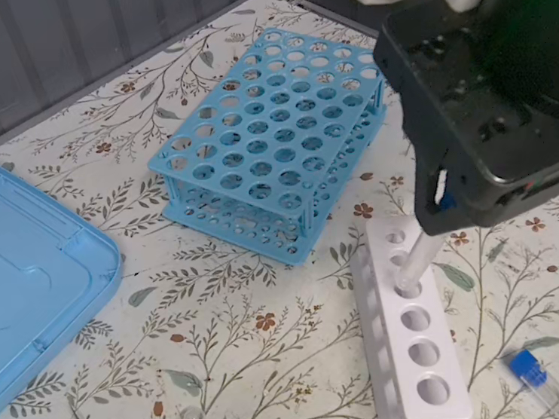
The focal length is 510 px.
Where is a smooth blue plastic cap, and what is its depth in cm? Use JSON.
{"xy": [525, 364], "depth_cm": 32.3}
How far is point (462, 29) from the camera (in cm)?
16.3
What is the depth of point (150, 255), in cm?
40.8
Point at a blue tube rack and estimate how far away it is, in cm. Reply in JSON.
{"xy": [258, 160], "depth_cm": 37.9}
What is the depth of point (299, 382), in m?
0.337
